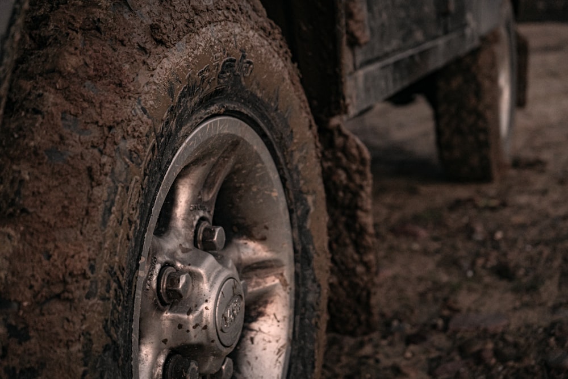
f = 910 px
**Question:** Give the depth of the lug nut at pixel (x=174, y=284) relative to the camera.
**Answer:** I'd estimate 88.0 cm.

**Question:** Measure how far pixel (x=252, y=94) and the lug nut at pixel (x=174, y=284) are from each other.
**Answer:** Approximately 22.5 cm.

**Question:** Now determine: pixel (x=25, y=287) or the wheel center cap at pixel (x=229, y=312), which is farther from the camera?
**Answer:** The wheel center cap at pixel (x=229, y=312) is the more distant one.

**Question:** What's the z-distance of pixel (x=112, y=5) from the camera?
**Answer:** Somewhere near 79.6 cm.

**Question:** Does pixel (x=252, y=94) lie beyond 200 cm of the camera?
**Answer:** Nope.

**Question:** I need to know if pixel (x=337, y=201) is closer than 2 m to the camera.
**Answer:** Yep.

